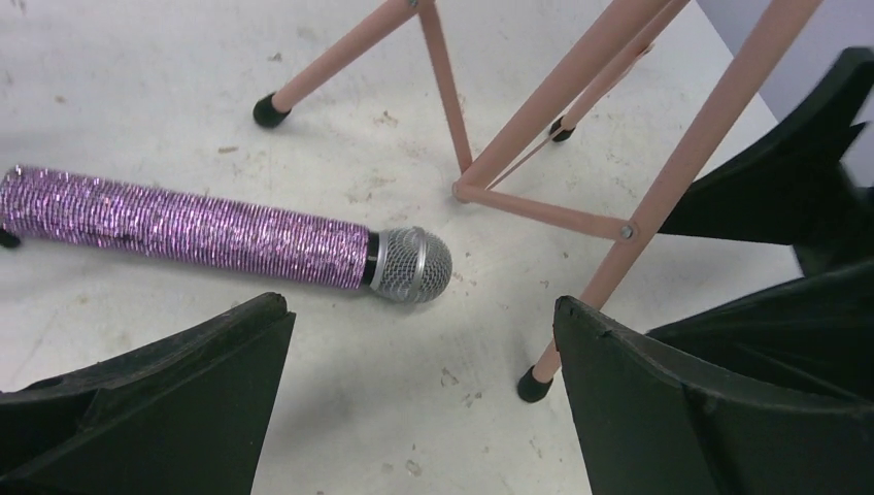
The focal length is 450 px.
- What is the position of the purple glitter microphone relative to the gripper's fingertip point, as x, y, z in mm with camera axes x right, y down, z forward?
= (-182, -40, 74)
